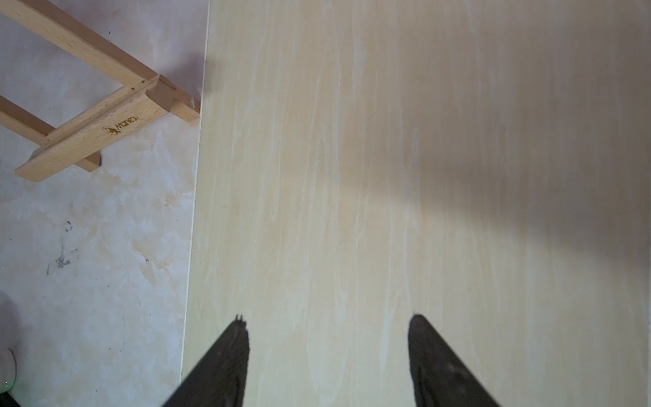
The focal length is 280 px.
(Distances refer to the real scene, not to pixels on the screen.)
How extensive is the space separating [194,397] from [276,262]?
15.5 cm

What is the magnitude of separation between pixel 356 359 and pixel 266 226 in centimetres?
10.9

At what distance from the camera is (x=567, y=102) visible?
148 mm

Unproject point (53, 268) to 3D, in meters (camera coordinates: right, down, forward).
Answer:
(-0.333, 0.073, 0.354)

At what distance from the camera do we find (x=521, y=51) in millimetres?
156

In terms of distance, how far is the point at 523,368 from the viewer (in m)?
0.16

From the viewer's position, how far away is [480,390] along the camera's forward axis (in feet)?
0.22

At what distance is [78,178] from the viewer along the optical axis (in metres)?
0.34

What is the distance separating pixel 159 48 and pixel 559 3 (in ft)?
1.10

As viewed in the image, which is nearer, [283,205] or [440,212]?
[440,212]

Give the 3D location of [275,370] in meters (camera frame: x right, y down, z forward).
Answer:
(-0.038, 0.117, 0.225)

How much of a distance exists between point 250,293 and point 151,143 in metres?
0.18

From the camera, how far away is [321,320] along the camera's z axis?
0.685ft

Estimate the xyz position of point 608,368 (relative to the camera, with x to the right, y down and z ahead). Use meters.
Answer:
(0.142, 0.077, 0.147)

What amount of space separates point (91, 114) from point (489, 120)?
0.30 m

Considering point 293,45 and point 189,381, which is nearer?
point 189,381

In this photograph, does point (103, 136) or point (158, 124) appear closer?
point (103, 136)

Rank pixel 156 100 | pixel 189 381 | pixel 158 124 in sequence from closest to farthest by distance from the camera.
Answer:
1. pixel 189 381
2. pixel 156 100
3. pixel 158 124

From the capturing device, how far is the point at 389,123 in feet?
0.61

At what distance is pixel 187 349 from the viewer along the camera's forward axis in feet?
0.86

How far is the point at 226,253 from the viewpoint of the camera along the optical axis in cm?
24.3

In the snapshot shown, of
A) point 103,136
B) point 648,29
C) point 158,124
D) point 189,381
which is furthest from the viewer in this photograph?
point 158,124

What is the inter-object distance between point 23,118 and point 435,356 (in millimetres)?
375
